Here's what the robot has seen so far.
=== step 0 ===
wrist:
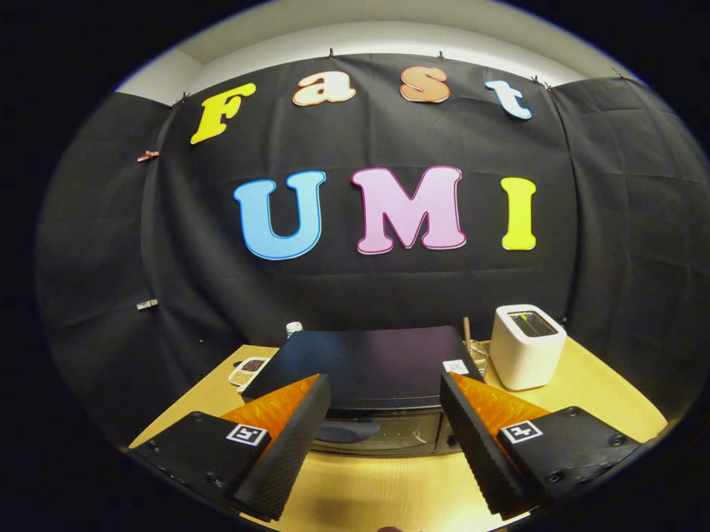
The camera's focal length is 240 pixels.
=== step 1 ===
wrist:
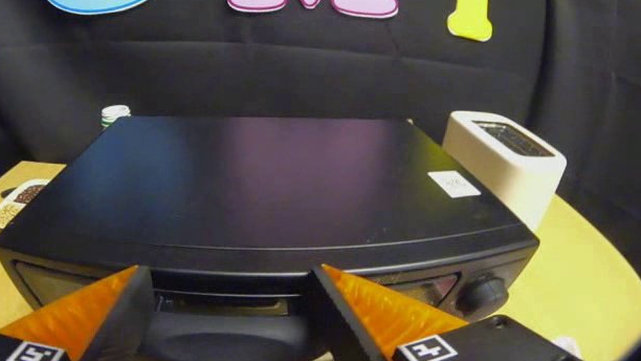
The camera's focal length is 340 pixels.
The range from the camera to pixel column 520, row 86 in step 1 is 890 millimeters.
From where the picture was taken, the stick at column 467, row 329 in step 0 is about 558 millimeters away.
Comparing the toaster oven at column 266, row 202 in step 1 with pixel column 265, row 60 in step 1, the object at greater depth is pixel column 265, row 60 in step 1.
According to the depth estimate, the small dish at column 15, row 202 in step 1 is 389 millimeters from the camera.
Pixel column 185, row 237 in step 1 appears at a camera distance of 165 millimeters.
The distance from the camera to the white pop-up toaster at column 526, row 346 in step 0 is 368 millimeters.
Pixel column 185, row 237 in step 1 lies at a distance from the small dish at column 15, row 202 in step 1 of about 466 millimeters.
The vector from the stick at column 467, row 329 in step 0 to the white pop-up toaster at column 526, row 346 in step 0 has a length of 197 millimeters.
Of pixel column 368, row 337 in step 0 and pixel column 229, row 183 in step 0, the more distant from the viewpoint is pixel column 229, row 183 in step 0.
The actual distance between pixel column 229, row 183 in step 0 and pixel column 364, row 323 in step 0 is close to 802 millimeters.
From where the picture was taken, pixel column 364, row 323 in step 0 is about 841 millimeters away.
